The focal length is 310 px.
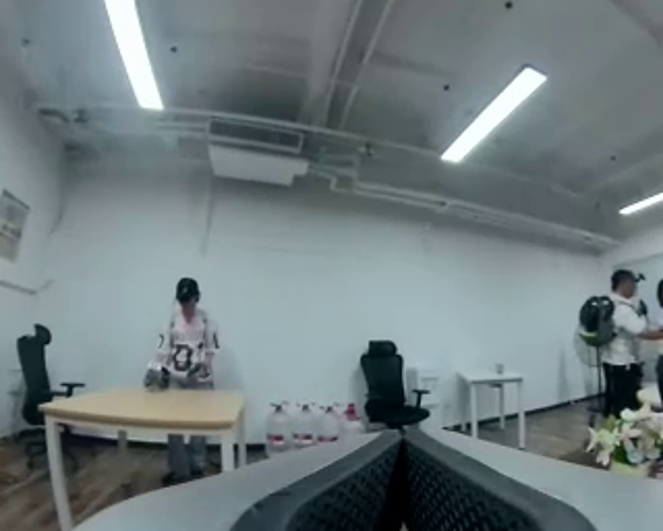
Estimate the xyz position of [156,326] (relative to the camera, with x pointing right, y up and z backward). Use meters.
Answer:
(-1.847, -0.617, -3.173)

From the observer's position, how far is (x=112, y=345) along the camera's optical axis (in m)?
3.04

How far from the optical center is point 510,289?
13.247 feet

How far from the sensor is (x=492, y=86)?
2779mm

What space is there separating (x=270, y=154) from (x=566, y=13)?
2995mm

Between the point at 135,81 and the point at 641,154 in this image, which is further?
the point at 641,154

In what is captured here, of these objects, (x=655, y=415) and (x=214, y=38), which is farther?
(x=214, y=38)

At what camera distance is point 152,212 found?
11.280 feet

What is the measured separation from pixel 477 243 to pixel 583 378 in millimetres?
3009

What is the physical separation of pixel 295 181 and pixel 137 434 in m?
3.31

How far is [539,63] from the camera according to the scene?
7.759ft

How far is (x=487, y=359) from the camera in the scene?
3713 mm

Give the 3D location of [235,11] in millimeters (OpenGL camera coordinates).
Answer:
(-844, 1995, -2147)

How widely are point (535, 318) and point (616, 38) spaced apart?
3763mm

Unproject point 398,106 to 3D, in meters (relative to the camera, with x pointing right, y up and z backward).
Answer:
(0.700, 1.790, -3.266)

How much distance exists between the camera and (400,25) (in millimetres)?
2285

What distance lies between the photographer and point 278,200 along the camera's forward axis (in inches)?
147.22

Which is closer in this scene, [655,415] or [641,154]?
[655,415]

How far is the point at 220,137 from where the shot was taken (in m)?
2.84

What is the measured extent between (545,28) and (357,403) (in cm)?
420.3

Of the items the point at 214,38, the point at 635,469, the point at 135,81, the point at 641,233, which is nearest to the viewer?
the point at 635,469

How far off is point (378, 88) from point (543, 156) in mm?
2717

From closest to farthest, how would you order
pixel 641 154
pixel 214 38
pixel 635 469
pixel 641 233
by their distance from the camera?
1. pixel 635 469
2. pixel 214 38
3. pixel 641 154
4. pixel 641 233
